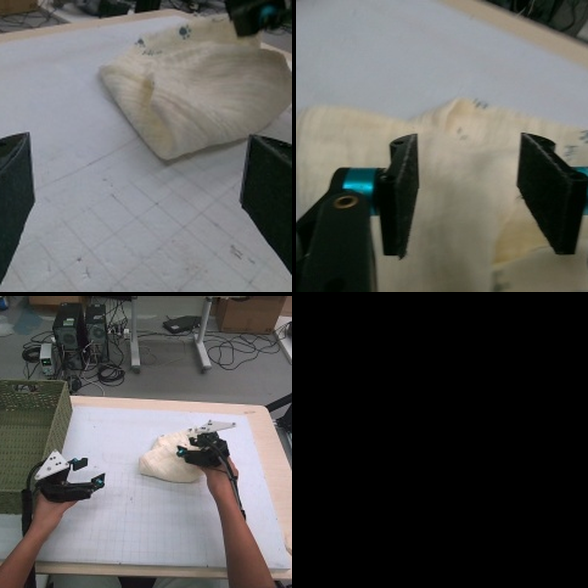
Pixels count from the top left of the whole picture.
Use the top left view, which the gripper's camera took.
The range from the camera to the point at column 9, row 163 is 0.079 metres.
The range from the camera to the point at column 35, row 95 is 0.296 metres.
The range from the camera to the cloth at pixel column 208, row 95 is 0.301 metres.
The range from the camera to the point at column 211, row 166 is 0.267 metres.
The range from the camera to the point at column 265, row 161 is 0.095 metres.
The range from the camera to the point at column 12, row 13 is 2.214 metres.
